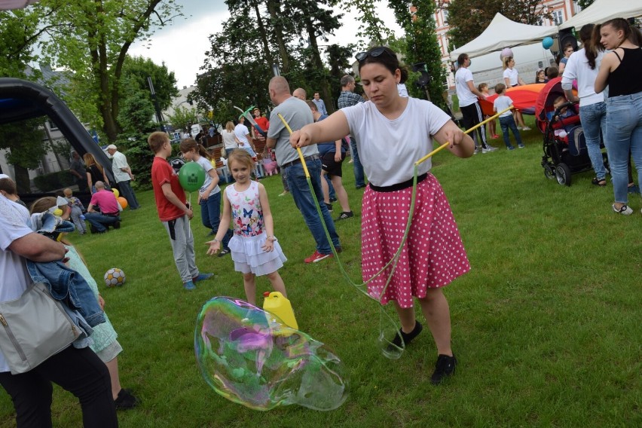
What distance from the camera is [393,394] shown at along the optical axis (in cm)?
336

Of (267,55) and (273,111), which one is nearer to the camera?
(273,111)

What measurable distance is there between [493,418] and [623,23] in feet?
13.4

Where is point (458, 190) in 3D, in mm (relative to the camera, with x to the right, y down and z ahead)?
(2266, -391, 8352)

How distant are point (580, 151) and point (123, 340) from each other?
21.4 feet

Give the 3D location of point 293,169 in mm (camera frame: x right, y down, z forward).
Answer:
(-326, -532, 6012)

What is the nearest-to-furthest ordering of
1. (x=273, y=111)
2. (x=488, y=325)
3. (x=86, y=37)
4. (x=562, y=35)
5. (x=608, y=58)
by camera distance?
(x=488, y=325)
(x=608, y=58)
(x=273, y=111)
(x=562, y=35)
(x=86, y=37)

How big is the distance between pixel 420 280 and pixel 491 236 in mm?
3072

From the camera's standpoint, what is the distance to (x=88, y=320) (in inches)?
110

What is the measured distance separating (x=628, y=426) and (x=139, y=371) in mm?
3687

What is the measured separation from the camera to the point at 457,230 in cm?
319

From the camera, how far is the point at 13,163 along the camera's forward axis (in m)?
17.5

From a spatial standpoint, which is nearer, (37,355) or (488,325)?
(37,355)

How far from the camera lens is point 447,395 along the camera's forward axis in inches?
126

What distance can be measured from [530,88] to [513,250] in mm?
7738

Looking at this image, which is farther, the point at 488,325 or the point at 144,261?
the point at 144,261

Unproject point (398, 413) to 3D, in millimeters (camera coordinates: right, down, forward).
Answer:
(483, 1247, 3170)

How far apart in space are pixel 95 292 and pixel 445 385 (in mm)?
2435

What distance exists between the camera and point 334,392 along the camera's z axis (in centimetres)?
313

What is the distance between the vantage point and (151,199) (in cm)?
1811

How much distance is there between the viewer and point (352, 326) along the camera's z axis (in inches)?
173

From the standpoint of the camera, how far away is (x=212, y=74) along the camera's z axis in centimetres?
3938

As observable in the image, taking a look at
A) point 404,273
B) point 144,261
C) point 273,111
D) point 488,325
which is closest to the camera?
point 404,273
